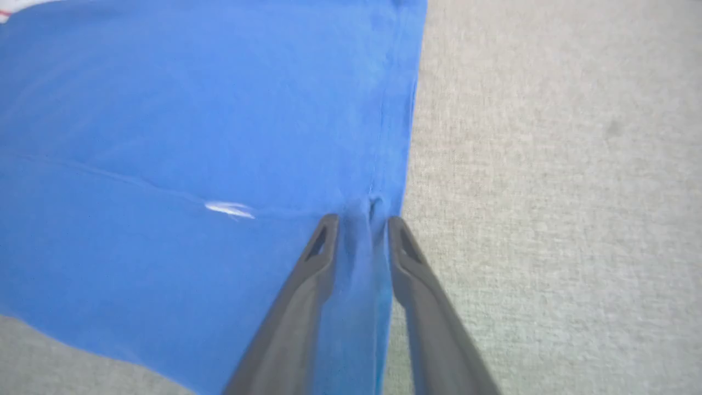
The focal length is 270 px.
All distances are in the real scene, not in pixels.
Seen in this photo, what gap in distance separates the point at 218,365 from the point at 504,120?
0.618ft

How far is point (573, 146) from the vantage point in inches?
5.58

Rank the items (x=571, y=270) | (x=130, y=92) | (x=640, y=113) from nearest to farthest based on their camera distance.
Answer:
(x=571, y=270), (x=640, y=113), (x=130, y=92)

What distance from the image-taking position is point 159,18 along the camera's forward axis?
7.39 inches

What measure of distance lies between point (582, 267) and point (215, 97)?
21.8 cm

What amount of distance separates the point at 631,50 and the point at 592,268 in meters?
0.151

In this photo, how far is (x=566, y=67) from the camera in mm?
159

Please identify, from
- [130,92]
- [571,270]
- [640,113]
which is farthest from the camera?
[130,92]

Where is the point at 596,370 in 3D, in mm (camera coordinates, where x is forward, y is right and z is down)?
(109, 106, 74)

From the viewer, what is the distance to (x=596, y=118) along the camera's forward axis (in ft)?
0.480

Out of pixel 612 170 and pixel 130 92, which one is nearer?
pixel 612 170

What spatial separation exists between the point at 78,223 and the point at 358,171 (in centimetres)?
15.5

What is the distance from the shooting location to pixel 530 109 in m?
0.151

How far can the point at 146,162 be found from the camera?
15.2 centimetres

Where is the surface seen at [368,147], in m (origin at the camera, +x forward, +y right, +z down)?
(0.150, 0.010, -0.028)

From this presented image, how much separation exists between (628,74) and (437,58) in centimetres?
11.7

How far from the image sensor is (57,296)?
130 mm

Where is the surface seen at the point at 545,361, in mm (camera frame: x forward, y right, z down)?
(111, 84, 70)

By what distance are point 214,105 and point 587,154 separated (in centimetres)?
21.4

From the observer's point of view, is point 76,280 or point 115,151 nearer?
point 76,280

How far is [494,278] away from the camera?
0.123 meters

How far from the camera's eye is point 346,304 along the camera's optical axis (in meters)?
0.120
